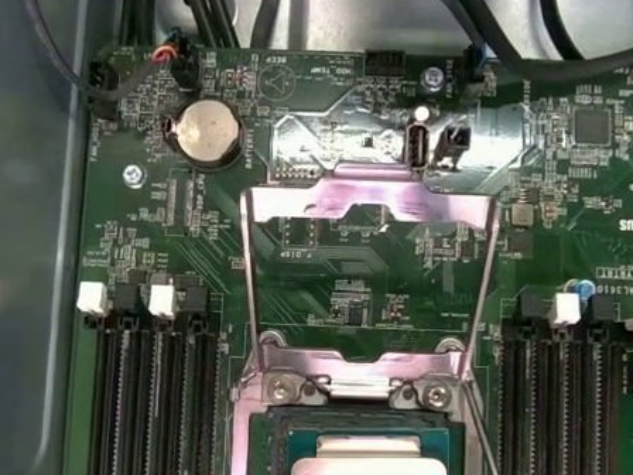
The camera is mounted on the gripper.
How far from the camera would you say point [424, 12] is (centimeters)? The depth is 20.3 centimeters.
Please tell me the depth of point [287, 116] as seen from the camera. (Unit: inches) It's roughly 7.3 inches from the lens.
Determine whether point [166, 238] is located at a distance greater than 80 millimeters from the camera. yes
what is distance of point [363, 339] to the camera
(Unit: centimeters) 17.1 centimeters.
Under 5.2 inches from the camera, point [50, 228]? no
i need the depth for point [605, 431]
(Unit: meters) I'd say 0.159 meters.
